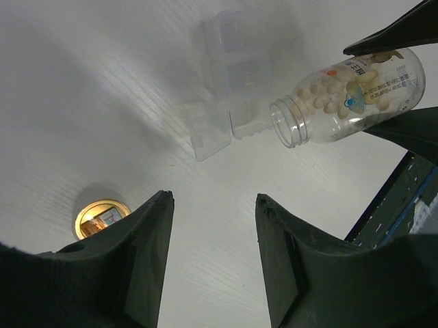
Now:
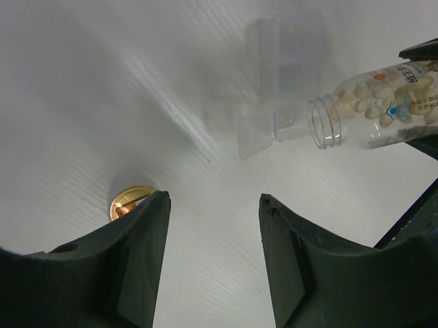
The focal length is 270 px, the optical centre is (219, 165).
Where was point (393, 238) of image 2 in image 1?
[370, 217]
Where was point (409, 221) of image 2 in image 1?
[384, 199]
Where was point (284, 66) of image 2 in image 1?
[233, 64]
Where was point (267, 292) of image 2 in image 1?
[251, 285]
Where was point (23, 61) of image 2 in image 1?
out of view
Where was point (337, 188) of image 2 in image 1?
[306, 176]
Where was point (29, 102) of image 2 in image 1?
out of view
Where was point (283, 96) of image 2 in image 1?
[237, 94]
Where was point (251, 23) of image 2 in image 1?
[193, 26]
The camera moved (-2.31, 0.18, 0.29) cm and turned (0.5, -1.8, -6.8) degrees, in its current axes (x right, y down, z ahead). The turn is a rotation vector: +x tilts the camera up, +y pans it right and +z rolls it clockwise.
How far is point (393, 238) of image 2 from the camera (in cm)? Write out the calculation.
Match in image 1: (370, 217)
Lens distortion: small
With the camera's turn undone = (370, 217) rotated by (-0.5, 1.8, 6.8) degrees = (374, 239)
Parallax in x = 374 − 393 = -19 px
Pixels from centre = 374 − 219 = 155 px
Depth = (focal length × move right − pixels from centre × move ahead) / parallax = (270 × (-2.31) − 155 × 0.29) / (-19) = (-623.7 − 44.95) / (-19) = -668.65 / (-19) = 35.2 cm
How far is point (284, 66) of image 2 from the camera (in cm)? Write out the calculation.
Match in image 1: (233, 64)
Lens distortion: small
With the camera's turn undone = (233, 64) rotated by (-0.5, 1.8, 6.8) degrees = (253, 69)
Parallax in x = 253 − 284 = -31 px
Pixels from centre = 253 − 219 = 34 px
Depth = (focal length × move right − pixels from centre × move ahead) / parallax = (270 × (-2.31) − 34 × 0.29) / (-31) = (-623.7 − 9.86) / (-31) = -633.56 / (-31) = 20.4 cm
